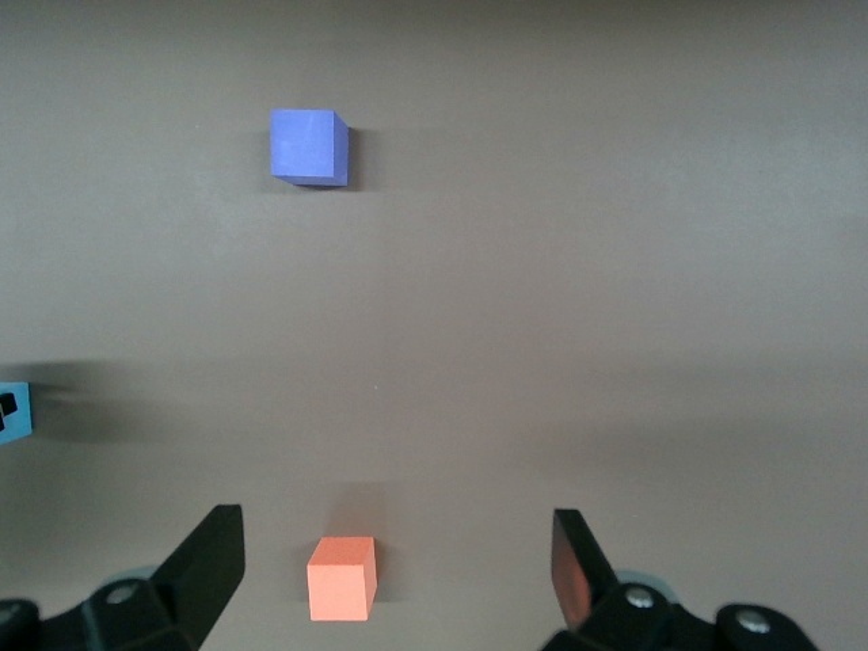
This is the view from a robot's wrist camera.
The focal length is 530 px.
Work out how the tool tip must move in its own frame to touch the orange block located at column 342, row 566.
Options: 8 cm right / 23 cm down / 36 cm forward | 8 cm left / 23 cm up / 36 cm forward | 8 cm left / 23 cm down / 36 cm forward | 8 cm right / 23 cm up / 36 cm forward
8 cm left / 23 cm down / 36 cm forward
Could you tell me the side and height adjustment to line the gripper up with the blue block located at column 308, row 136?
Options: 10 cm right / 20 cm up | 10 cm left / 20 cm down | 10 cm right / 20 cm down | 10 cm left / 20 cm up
10 cm left / 20 cm up
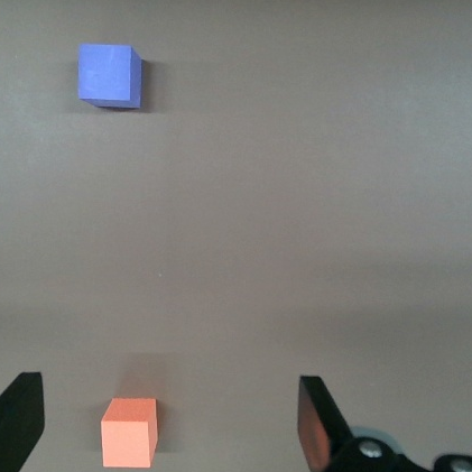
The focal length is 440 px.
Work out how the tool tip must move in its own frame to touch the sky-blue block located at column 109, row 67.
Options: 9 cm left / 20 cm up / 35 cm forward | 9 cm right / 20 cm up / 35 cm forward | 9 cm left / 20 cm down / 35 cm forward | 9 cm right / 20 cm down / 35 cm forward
9 cm left / 20 cm up / 35 cm forward
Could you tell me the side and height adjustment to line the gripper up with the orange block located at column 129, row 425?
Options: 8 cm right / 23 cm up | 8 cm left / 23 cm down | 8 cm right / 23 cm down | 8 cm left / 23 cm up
8 cm left / 23 cm down
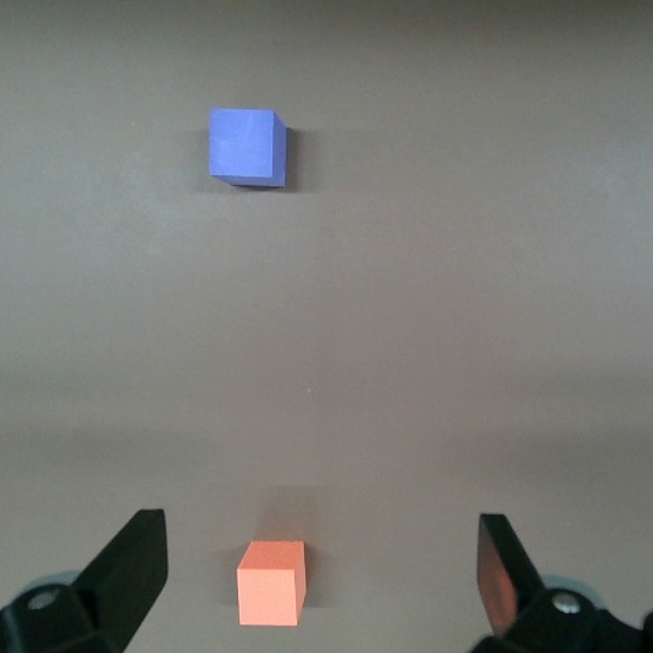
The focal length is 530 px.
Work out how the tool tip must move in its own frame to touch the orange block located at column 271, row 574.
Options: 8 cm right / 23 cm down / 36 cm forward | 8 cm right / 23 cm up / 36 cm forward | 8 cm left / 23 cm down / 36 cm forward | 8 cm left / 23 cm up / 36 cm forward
8 cm left / 23 cm down / 36 cm forward
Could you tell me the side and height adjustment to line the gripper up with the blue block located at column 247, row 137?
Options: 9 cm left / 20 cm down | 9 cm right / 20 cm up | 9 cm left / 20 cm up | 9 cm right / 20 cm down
9 cm left / 20 cm up
